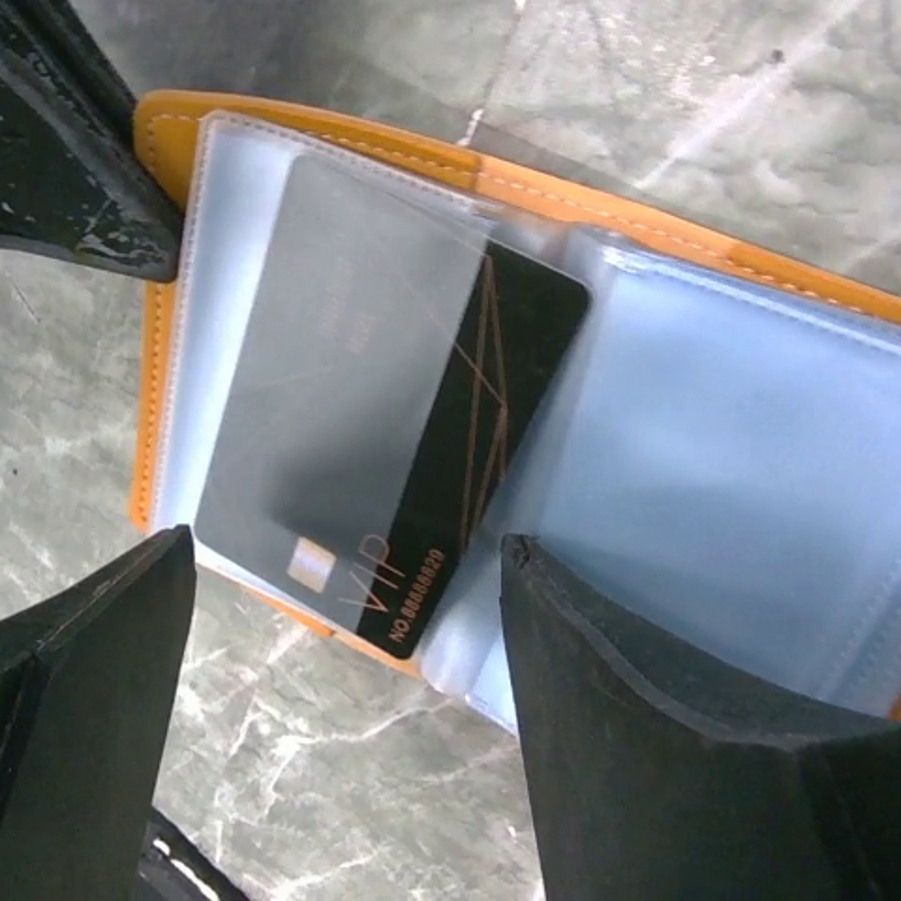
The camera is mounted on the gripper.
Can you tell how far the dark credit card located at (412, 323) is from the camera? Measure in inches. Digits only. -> 5.4
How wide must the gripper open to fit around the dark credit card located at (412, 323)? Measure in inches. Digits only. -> 2.1
